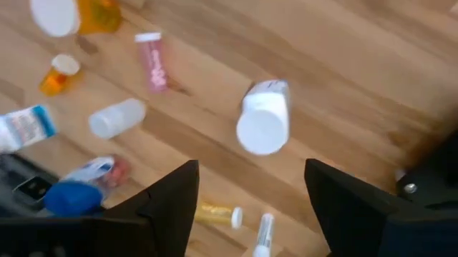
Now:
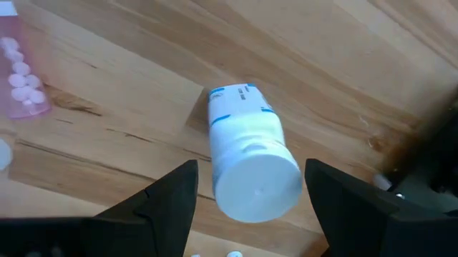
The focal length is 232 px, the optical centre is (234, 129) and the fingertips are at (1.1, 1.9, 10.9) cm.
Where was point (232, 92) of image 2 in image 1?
[266, 83]
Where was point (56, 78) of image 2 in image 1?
[172, 72]
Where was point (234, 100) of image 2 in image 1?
[265, 87]
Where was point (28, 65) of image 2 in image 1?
[161, 64]
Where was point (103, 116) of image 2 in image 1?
[192, 96]
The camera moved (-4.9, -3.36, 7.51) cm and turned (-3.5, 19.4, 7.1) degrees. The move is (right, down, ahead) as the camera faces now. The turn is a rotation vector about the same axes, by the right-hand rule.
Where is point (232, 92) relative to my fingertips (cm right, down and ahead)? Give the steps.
Same point in image 1: (266, 83)
Lens distortion: small
With the camera's turn undone = (266, 83) rotated by (3.5, -19.4, -7.1) degrees = (180, 68)
Parallax in x = 180 - 232 = -52 px
Pixels from centre = 180 - 234 = -54 px
Depth = (focal length * move right - pixels from centre * move ahead) / parallax = (232 * (-4.9) - (-54) * 7.51) / (-52) = (-1136.8 - (-405.54)) / (-52) = -731.26 / (-52) = 14.1 cm
Right of the camera = (x - centre x) * depth / focal length = (232 - 234) * 14.1 / 232 = -0.1 cm
Down from the camera = (y - centre y) * depth / focal length = (92 - 129) * 14.1 / 232 = -2.2 cm
From the fingertips = (right, down, depth) - fingertips = (-0.1, -2.2, 14.1) - (1.1, 1.9, 10.9) = (-1.2, -4.1, 3.2) cm
If I closed now, would that point be between the fingertips? no
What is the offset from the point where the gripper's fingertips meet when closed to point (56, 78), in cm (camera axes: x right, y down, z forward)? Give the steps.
Same point in image 1: (172, 72)
Lens distortion: small
With the camera's turn undone = (172, 72) rotated by (3.5, -19.4, -7.1) degrees = (64, 60)
Parallax in y = 60 - 78 = -18 px
Pixels from centre = 60 - 129 = -69 px
Depth = (focal length * move down - pixels from centre * move ahead) / parallax = (232 * (-3.36) - (-69) * 7.51) / (-18) = (-779.52 - (-518.19)) / (-18) = -261.33 / (-18) = 14.5 cm
Right of the camera = (x - centre x) * depth / focal length = (56 - 234) * 14.5 / 232 = -11.1 cm
Down from the camera = (y - centre y) * depth / focal length = (78 - 129) * 14.5 / 232 = -3.2 cm
From the fingertips = (right, down, depth) - fingertips = (-11.1, -3.2, 14.5) - (1.1, 1.9, 10.9) = (-12.2, -5.1, 3.6) cm
If I closed now, would that point be between the fingertips? no
